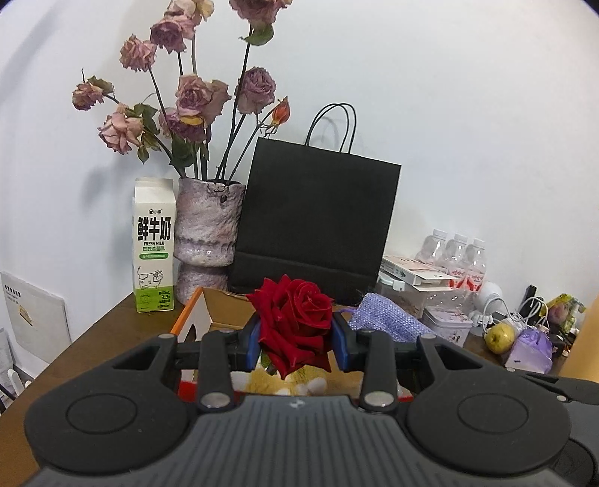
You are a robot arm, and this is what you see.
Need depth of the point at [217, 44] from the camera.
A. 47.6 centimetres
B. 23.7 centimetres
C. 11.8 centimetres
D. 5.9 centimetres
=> A.
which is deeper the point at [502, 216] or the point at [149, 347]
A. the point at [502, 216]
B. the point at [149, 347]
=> A.
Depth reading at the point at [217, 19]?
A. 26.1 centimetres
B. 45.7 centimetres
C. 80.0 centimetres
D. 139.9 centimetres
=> B.
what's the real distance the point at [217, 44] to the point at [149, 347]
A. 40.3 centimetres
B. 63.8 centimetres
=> B.
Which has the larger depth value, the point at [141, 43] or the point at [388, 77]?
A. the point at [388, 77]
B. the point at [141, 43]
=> A.
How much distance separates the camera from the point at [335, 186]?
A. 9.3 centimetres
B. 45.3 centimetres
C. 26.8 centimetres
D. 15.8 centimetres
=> B.
